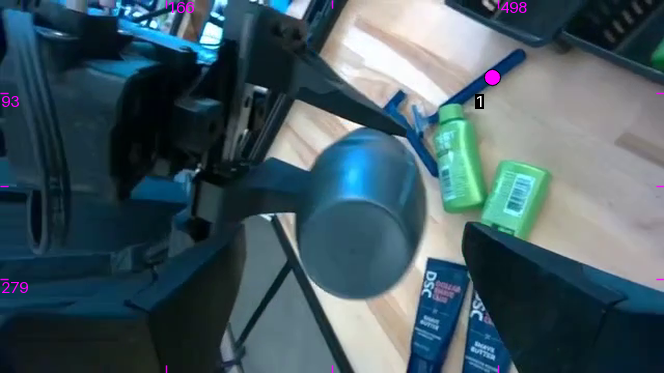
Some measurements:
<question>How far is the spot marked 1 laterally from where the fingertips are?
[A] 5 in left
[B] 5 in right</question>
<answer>B</answer>
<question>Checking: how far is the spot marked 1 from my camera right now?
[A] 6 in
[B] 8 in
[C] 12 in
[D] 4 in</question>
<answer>C</answer>
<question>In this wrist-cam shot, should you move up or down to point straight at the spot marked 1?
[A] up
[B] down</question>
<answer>A</answer>
